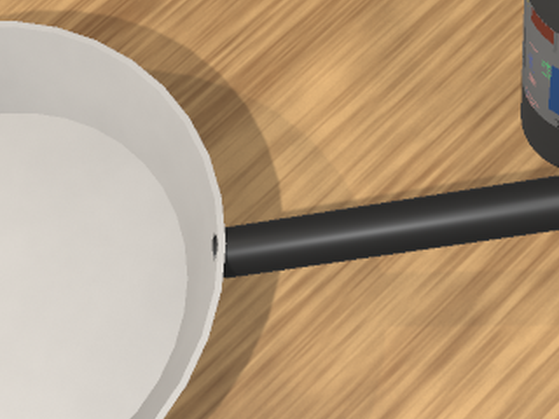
Find the depth of pixel [364, 213].
[A] 47.3 centimetres [B] 10.7 centimetres [C] 22.5 centimetres
-> [A] 47.3 centimetres
How far away does pixel [39, 32] sit from the point where this was shot?
[A] 222.5 centimetres [B] 27.2 centimetres [C] 110.4 centimetres [D] 54.8 centimetres
-> [D] 54.8 centimetres
At what distance from the camera does pixel [208, 203] appear?
[A] 33.2 centimetres [B] 50.6 centimetres
-> [B] 50.6 centimetres
Please tell me the depth of pixel [56, 280] as seen from the camera.
[A] 82.6 centimetres [B] 54.4 centimetres
-> [B] 54.4 centimetres
Range to pixel [203, 261]?
[A] 71.6 centimetres [B] 51.1 centimetres
-> [B] 51.1 centimetres
Are the camera and pixel [227, 20] separated by more than 20 centimetres?
[A] Yes [B] No
-> [A] Yes
How far from pixel [208, 203] is pixel [39, 32]?
[A] 11.9 centimetres [B] 46.1 centimetres [C] 23.5 centimetres [D] 6.1 centimetres
-> [A] 11.9 centimetres
quick q: pixel [269, 402] under 30 centimetres from the cam?
[A] No [B] Yes
-> [A] No
